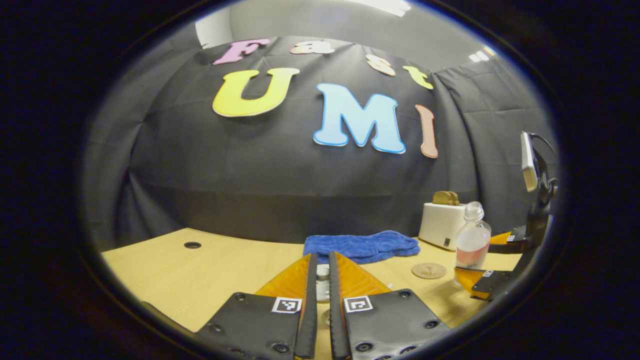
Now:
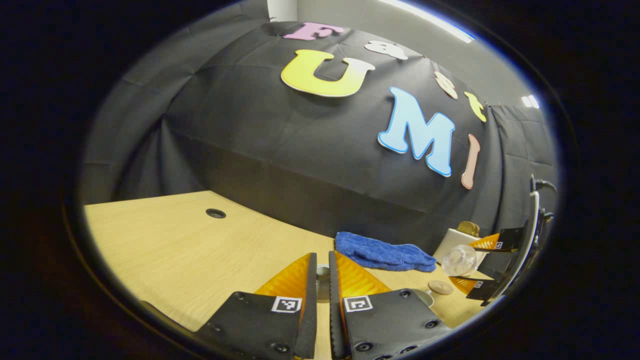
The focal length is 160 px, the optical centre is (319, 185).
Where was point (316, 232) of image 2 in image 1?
[286, 242]
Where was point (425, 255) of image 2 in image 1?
[405, 238]
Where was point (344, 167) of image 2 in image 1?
[290, 176]
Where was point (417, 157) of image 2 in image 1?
[361, 144]
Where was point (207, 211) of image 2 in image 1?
[185, 244]
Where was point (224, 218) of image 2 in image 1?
[200, 247]
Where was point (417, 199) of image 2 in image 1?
[376, 185]
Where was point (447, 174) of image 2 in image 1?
[401, 150]
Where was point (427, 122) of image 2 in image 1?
[363, 107]
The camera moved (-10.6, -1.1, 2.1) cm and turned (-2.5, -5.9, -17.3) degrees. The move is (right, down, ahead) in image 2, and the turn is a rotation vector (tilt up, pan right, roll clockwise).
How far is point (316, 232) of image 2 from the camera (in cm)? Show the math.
Match in image 1: (286, 242)
Lens distortion: too large to triangulate
Depth by eye ≈ 51.3 cm
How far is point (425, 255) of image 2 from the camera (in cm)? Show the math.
Match in image 1: (405, 238)
Lens distortion: too large to triangulate
Depth by eye ≈ 43.2 cm
